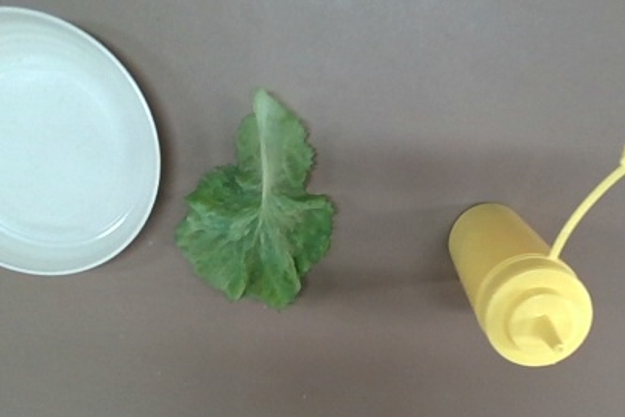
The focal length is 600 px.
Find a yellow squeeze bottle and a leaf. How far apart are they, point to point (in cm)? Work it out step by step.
Yellow squeeze bottle: at (533, 309), depth ≈ 32.9 cm
Leaf: at (255, 232), depth ≈ 47.3 cm
Gap in the image plane ≈ 18.8 cm
Depth gap = 47.3 - 32.9 = 14.4 cm
Total distance = √(gap in the image plane² + depth gap²) = √(18.8² + 14.4²) = 23.7 cm
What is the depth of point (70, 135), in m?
0.462
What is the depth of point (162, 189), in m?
0.481
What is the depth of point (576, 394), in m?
0.538
